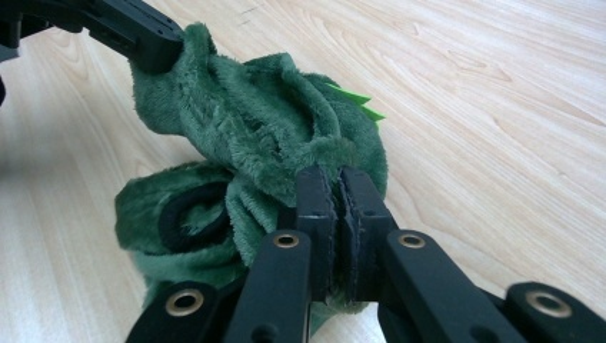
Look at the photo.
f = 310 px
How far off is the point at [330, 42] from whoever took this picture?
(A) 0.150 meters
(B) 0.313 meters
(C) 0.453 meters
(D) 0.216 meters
(B) 0.313 meters
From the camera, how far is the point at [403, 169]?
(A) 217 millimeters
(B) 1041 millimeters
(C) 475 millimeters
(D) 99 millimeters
(A) 217 millimeters
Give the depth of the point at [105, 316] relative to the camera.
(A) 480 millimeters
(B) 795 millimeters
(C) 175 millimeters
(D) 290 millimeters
(C) 175 millimeters
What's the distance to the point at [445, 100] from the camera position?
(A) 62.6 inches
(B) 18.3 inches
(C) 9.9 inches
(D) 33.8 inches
(C) 9.9 inches
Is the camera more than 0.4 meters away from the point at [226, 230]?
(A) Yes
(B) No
(B) No
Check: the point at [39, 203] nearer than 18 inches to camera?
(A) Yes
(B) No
(A) Yes
